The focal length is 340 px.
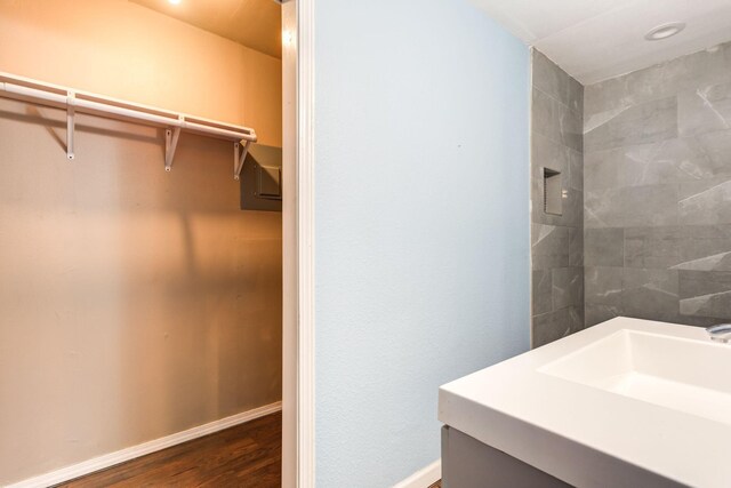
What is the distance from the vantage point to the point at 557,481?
0.52m

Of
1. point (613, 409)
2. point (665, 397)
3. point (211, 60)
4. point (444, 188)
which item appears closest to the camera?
point (613, 409)

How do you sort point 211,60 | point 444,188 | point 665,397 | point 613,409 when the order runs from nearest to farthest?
point 613,409 → point 665,397 → point 444,188 → point 211,60

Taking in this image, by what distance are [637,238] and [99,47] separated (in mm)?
3384

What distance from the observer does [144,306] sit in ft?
6.01

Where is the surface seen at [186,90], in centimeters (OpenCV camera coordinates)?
(-102, -87, 196)

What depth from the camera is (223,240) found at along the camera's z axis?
211 centimetres

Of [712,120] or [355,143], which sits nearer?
[355,143]

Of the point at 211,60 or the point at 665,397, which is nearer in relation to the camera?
the point at 665,397

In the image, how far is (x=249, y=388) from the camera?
221 centimetres

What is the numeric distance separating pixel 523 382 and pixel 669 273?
224cm

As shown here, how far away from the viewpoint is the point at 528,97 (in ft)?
6.91

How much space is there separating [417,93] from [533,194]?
109cm

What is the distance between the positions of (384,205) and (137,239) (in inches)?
53.6

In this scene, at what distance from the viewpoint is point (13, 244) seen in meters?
1.51

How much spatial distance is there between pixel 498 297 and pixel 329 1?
159 cm

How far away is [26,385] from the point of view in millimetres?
1540

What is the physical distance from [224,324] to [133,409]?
599 millimetres

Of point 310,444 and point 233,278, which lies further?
point 233,278

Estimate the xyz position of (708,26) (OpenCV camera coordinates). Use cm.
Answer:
(190, -120, 191)

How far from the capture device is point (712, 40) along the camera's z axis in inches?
80.3

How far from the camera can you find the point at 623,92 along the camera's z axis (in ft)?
7.98

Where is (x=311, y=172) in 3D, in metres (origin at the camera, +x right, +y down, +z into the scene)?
(-0.18, -0.24, 1.15)
